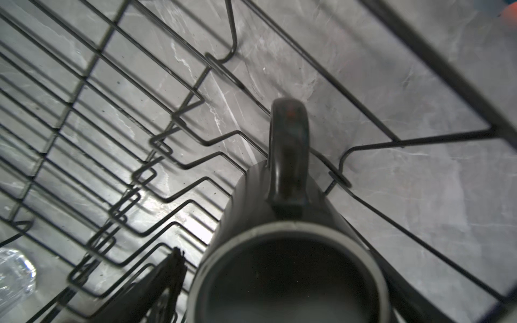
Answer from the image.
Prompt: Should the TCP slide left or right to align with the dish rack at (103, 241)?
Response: left

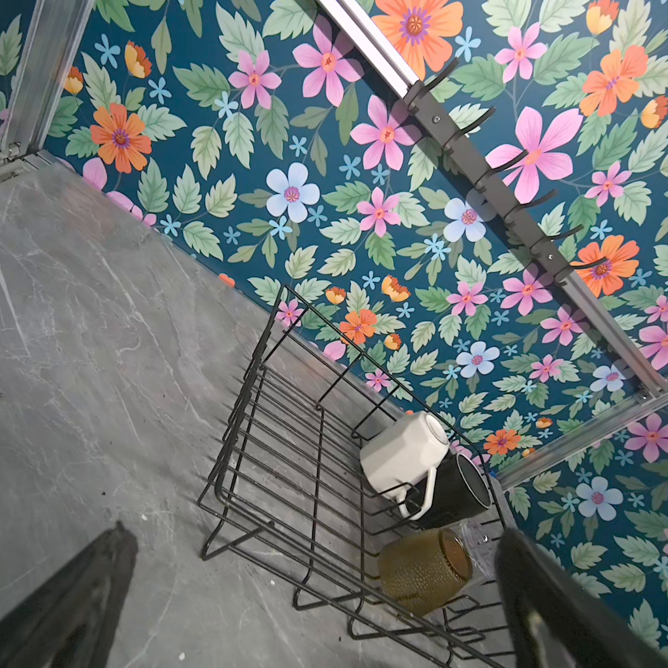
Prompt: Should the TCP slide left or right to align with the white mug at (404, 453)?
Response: right

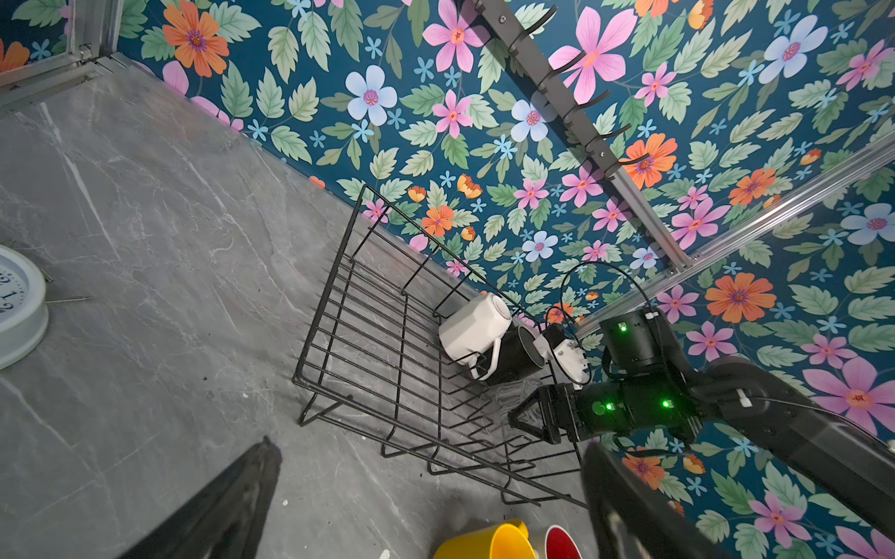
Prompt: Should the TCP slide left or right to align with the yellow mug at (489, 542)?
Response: right

